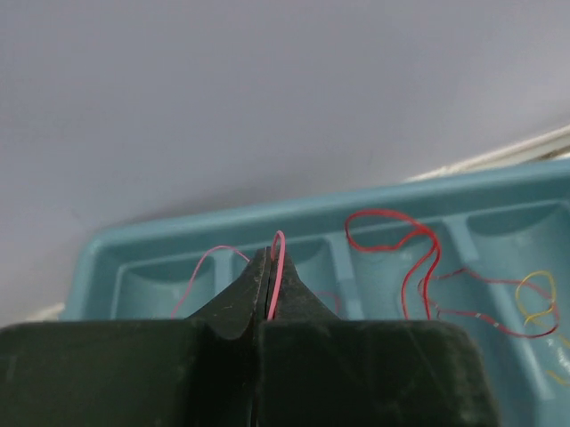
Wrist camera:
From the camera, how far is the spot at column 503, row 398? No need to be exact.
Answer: 28 cm
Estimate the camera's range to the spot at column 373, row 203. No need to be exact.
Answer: 33 cm
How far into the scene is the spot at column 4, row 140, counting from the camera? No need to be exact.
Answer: 25 cm
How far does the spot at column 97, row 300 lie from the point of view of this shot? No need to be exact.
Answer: 33 cm
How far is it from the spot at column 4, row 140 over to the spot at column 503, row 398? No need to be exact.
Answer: 43 cm
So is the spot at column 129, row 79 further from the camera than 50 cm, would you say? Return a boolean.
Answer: false
